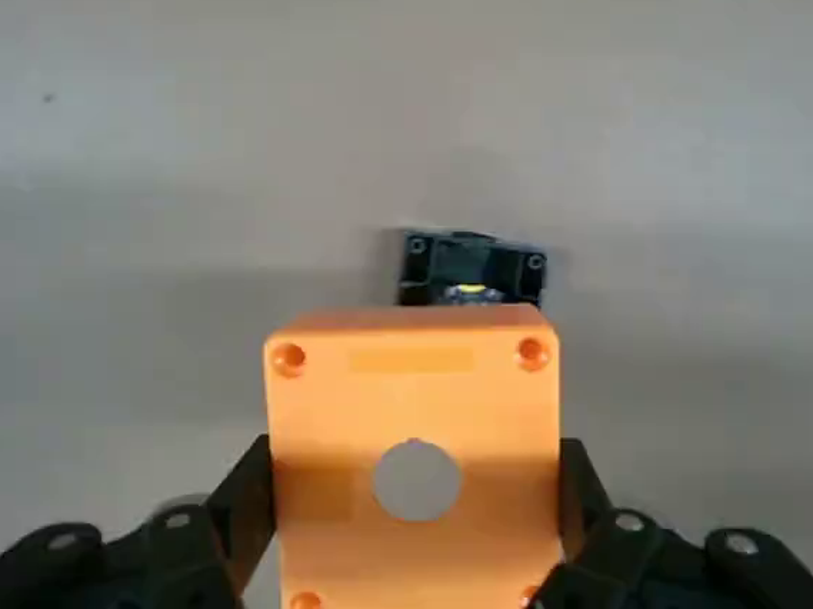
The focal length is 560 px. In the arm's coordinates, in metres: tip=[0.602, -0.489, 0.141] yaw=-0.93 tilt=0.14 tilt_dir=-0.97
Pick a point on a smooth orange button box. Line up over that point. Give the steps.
Smooth orange button box: pixel (423, 396)
Spot straight below the gripper: (423, 453)
Gap right in the image ≈ -0.002 m
Gap up in the image ≈ 0.024 m
Image right, in the arm's axes = (cos(yaw), sin(yaw)) = (cos(-0.93), sin(-0.93)) = (0.598, -0.802)
Image up, in the arm's axes = (-sin(yaw), cos(yaw)) = (0.802, 0.598)
Move = gap right · image right + gap up · image up = -0.002 · (0.598, -0.802) + 0.024 · (0.802, 0.598) = (0.018, 0.016) m
New position = tip + move = (0.602, -0.489) + (0.018, 0.016) = (0.620, -0.473) m
Length of the move = √(0.018² + 0.016²) = 0.024 m
Lined up already (within 0.02 m)? 0.024 ≥ 0.02, so no
